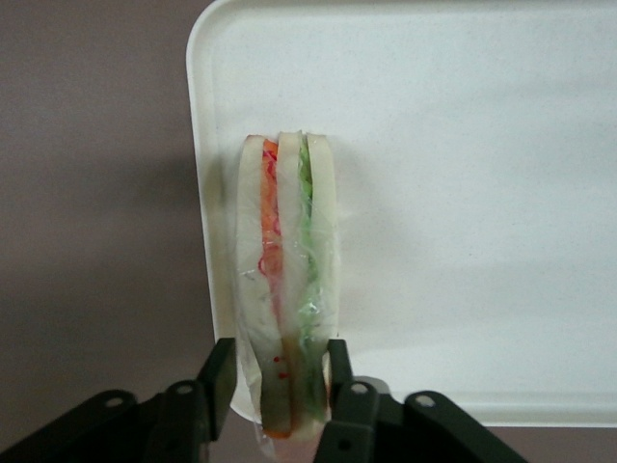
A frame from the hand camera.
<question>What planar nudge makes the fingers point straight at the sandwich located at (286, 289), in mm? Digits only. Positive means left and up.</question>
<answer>(-2, 32)</answer>
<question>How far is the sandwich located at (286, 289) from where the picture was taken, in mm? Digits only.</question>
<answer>152</answer>
